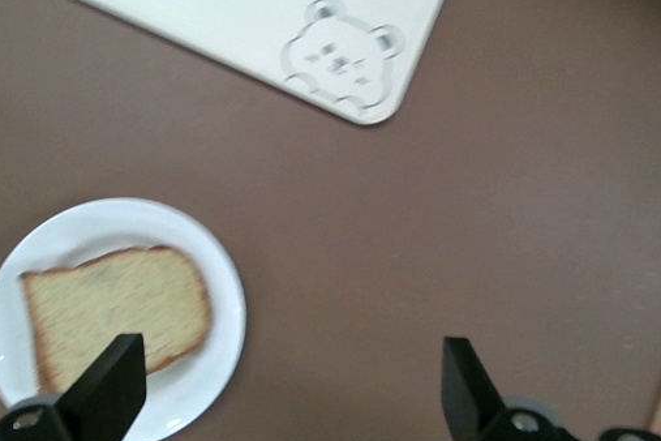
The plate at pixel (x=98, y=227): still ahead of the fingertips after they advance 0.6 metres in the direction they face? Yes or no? No.
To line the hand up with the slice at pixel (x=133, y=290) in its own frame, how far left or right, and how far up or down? Left: 0.162 metres, then down: 0.083 metres.
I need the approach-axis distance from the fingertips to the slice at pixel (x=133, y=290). 0.274 metres.
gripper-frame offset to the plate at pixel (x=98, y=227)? Left: 0.206 metres, then down: 0.035 metres, then forward: 0.308 metres.
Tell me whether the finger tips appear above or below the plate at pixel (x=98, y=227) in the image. Below.
